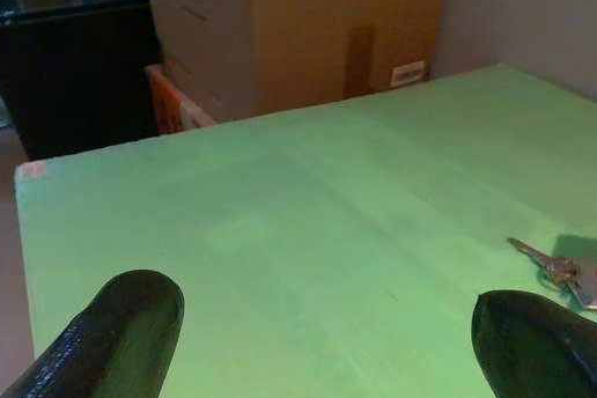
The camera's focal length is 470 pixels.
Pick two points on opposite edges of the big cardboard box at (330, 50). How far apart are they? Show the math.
Physical size ≈ 42.5 cm
Edges: (162, 50), (433, 50)
Apparent size = 433 - 162 = 271 px
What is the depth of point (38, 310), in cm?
26.5
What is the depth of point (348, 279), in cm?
29.6
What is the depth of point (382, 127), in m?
0.468
